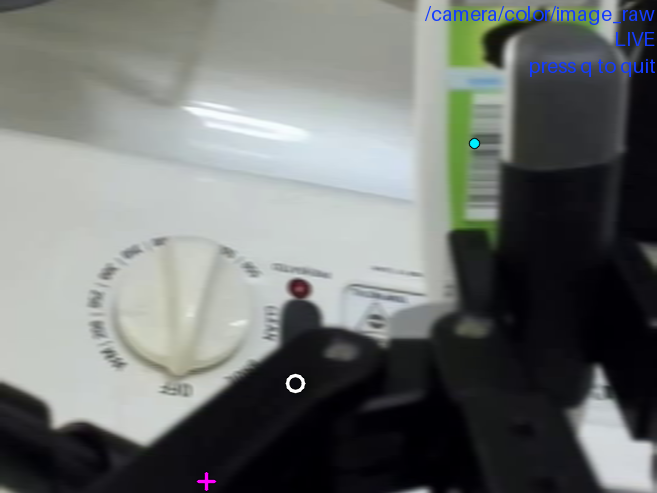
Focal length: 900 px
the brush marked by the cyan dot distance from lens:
16.9 centimeters
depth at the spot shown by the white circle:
11.3 centimeters
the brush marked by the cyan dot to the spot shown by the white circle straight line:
7.4 centimeters
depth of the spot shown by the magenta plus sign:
9.7 centimeters
